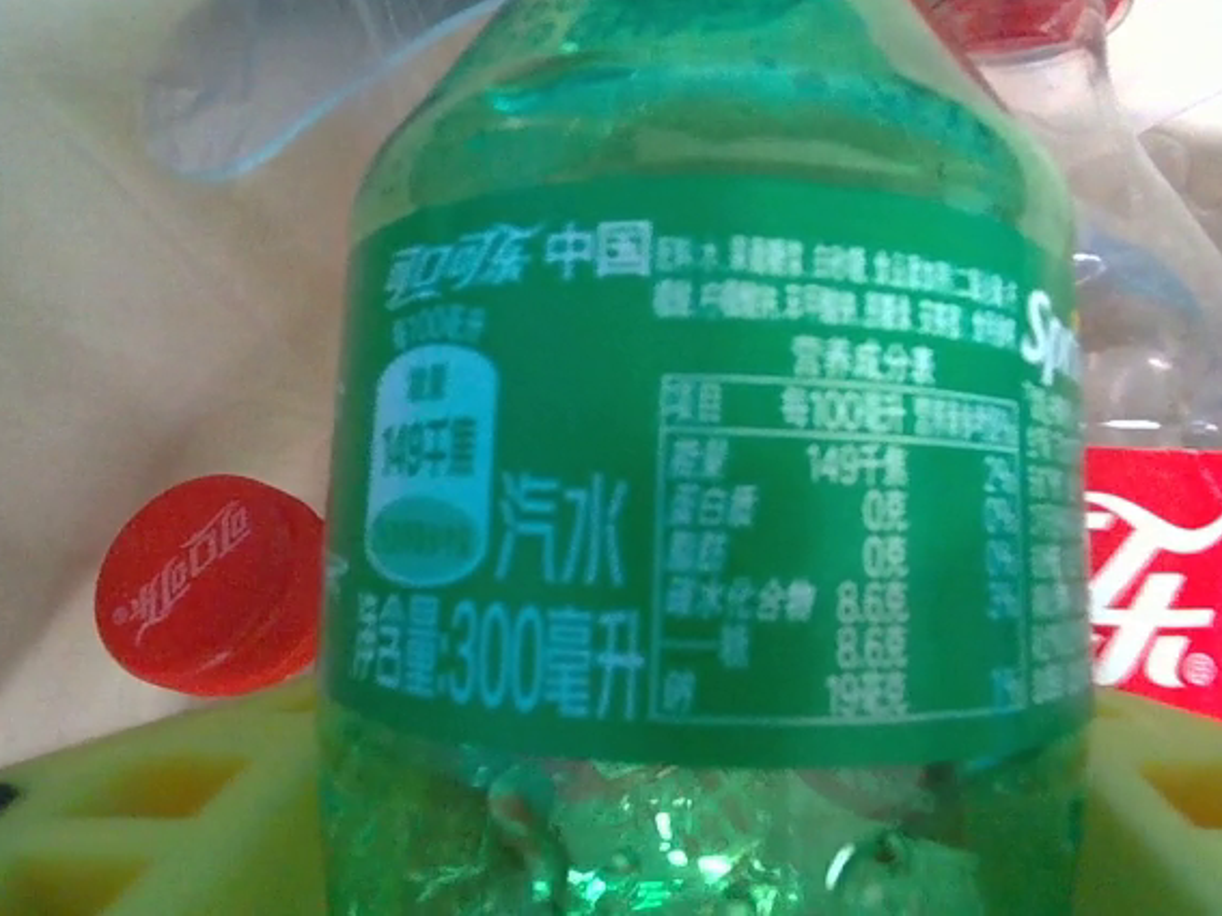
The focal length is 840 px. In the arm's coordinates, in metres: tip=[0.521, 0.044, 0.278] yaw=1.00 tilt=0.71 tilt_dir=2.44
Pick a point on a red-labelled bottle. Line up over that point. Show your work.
Red-labelled bottle: pixel (1173, 548)
Going straight down, the gripper lands at: (690, 705)
Gap right in the picture ≈ 0.054 m
Gap up in the picture ≈ 0.017 m
Picture right, in the arm's axes = (cos(yaw), sin(yaw)) = (cos(1.00), sin(1.00)) = (0.540, 0.841)
Picture up, in the arm's axes = (-sin(yaw), cos(yaw)) = (-0.841, 0.540)
Move = gap right × picture right + gap up × picture up = 0.054 × (0.540, 0.841) + 0.017 × (-0.841, 0.540) = (0.015, 0.055) m
Target = tip + move = (0.521, 0.044) + (0.015, 0.055) = (0.536, 0.099) m
Distance to move = √(0.015² + 0.055²) = 0.057 m
Already lined up (within 0.02 m)? 0.057 ≥ 0.02, so no
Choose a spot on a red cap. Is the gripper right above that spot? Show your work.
Red cap: pixel (207, 580)
Going straight down, the gripper lands at: (690, 705)
Gap right in the picture ≈ -0.063 m
Gap up in the picture ≈ 0.013 m
Picture right, in the arm's axes = (cos(yaw), sin(yaw)) = (cos(1.00), sin(1.00)) = (0.540, 0.841)
Picture up, in the arm's axes = (-sin(yaw), cos(yaw)) = (-0.841, 0.540)
Move = gap right × picture right + gap up × picture up = -0.063 × (0.540, 0.841) + 0.013 × (-0.841, 0.540) = (-0.045, -0.046) m
Target = tip + move = (0.521, 0.044) + (-0.045, -0.046) = (0.476, -0.002) m
Distance to move = √((-0.045)² + (-0.046)²) = 0.064 m
Lined up (within 0.02 m)? 0.064 ≥ 0.02, so no
